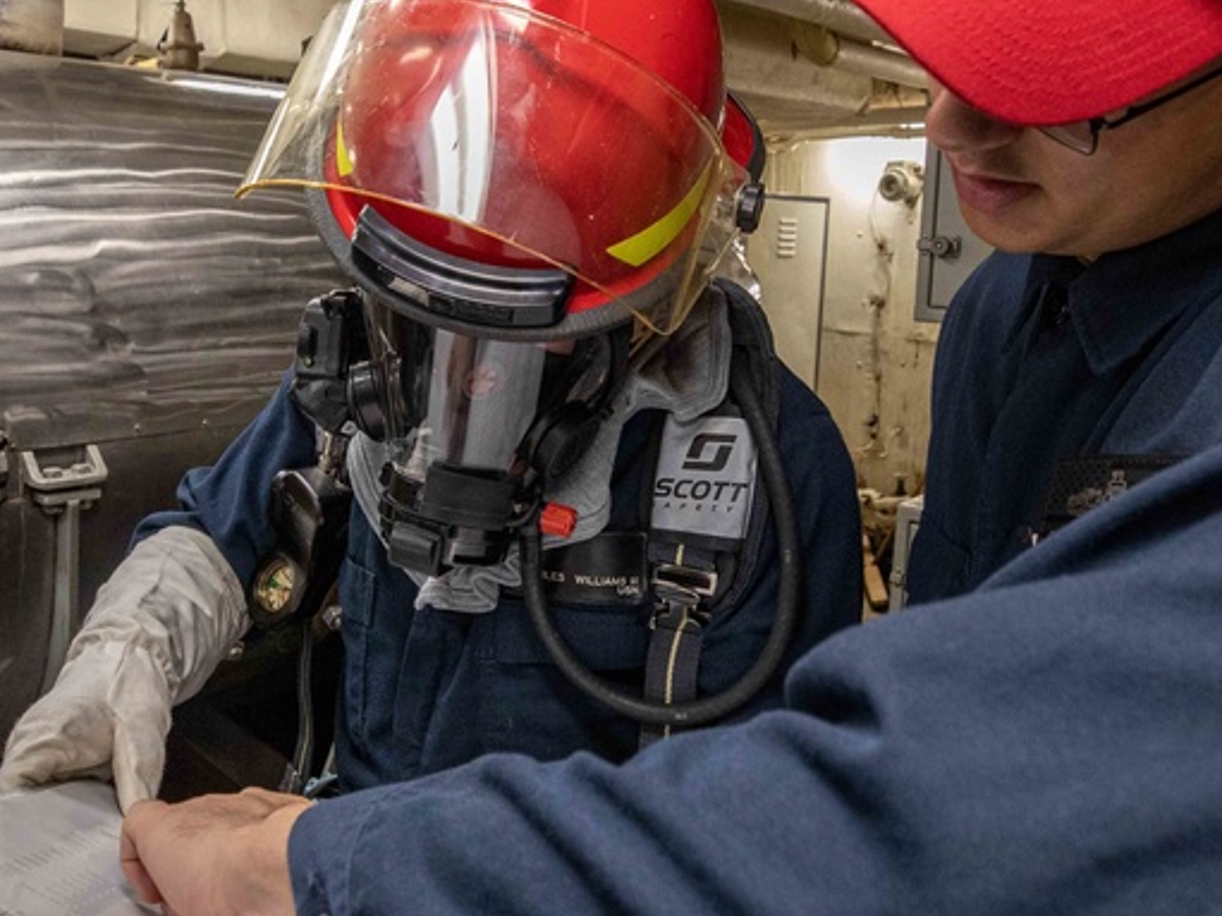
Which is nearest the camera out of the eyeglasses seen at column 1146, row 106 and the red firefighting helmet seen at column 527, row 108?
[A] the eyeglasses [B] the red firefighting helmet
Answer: A
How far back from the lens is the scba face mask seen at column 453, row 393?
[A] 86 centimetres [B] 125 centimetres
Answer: A
